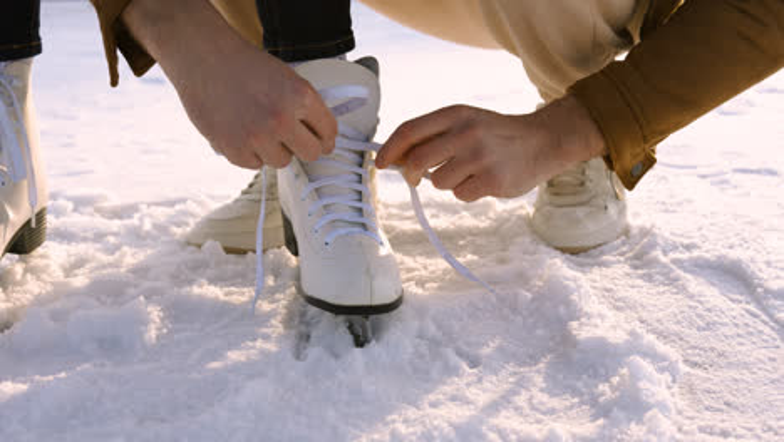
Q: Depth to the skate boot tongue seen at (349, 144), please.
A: 998mm.
